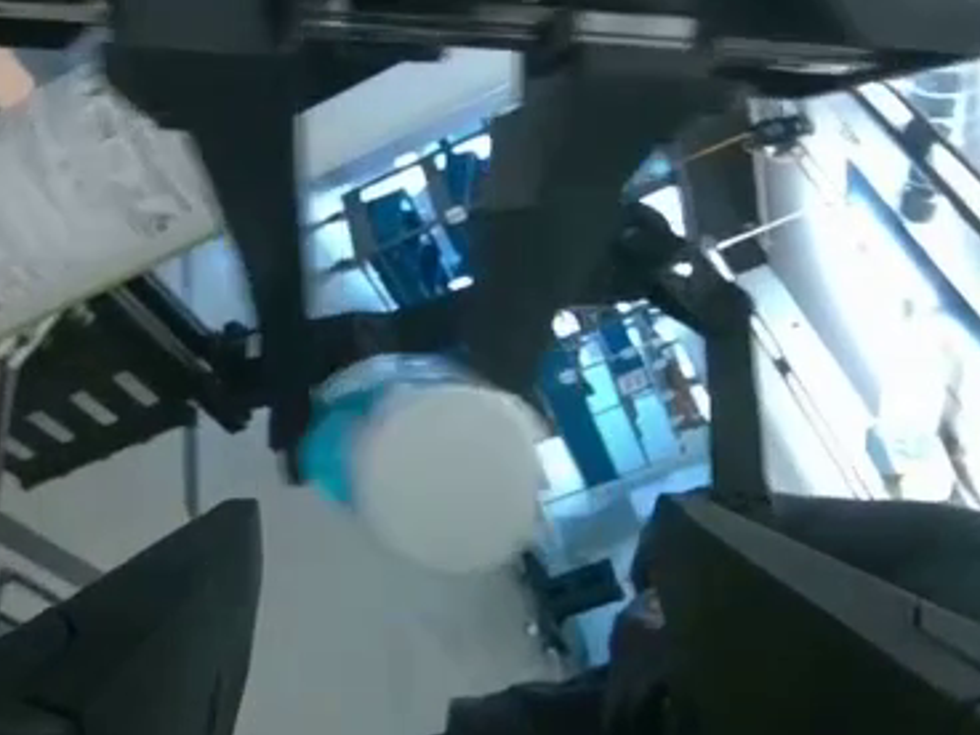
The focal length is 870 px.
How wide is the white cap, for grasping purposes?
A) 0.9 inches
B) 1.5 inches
A)
